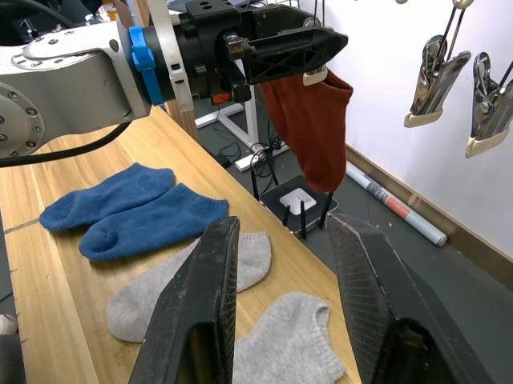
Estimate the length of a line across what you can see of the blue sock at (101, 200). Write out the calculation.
Real size ≈ 18.1 cm
Endpoints: (43, 227), (170, 170)
Size in the image = √((170 − 43)² + (227 − 170)²) = 139 px
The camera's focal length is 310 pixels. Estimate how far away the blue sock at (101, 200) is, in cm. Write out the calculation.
Depth = focal length × real size / size in the image = 310 × 18.1 / 139 = 40.4 cm
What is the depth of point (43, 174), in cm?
50.5
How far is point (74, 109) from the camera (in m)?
0.190
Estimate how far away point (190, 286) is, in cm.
6.7
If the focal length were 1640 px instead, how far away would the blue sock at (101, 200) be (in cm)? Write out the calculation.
Depth = focal length × real size / size in the image = 1640 × 18.1 / 139 = 213.6 cm
